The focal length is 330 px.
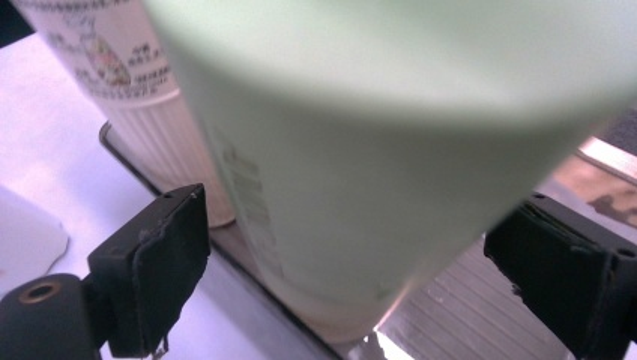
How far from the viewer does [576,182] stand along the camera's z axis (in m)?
0.176

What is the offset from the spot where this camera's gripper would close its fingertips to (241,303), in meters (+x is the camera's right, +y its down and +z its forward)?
(-0.055, 0.068, 0.083)

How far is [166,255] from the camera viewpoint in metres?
0.072

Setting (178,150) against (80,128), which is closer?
(178,150)

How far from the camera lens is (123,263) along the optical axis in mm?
61

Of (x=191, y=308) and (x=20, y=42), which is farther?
(x=20, y=42)

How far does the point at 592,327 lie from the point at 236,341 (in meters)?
0.170

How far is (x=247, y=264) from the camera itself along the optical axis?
20.8 centimetres

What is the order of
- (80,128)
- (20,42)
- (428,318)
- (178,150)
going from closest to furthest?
(178,150), (428,318), (80,128), (20,42)

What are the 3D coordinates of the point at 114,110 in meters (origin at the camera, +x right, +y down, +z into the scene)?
(-0.078, -0.027, 0.125)

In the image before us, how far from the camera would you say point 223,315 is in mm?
192

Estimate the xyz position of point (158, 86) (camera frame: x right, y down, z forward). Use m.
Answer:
(-0.059, -0.035, 0.121)

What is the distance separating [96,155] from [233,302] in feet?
0.538

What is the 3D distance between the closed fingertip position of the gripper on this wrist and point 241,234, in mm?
126

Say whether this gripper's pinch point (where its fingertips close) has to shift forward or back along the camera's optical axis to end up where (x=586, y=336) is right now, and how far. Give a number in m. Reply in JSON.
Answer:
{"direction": "back", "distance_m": 0.050}

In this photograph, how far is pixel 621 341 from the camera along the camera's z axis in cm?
6.1

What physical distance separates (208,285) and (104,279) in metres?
0.150

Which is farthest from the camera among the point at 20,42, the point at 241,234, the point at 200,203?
the point at 20,42

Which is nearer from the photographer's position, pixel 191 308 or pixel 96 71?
pixel 96 71

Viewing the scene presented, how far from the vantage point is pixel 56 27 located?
95 mm

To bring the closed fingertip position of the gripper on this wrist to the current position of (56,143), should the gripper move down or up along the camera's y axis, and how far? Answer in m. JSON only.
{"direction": "up", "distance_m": 0.036}

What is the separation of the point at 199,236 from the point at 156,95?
6.7cm

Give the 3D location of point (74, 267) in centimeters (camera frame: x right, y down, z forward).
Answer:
(-15.5, 5.6, 20.7)

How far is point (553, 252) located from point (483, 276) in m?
0.153

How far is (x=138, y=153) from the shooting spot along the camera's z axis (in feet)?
0.499

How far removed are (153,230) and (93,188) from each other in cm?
21.2

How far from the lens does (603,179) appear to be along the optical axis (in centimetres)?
16.7
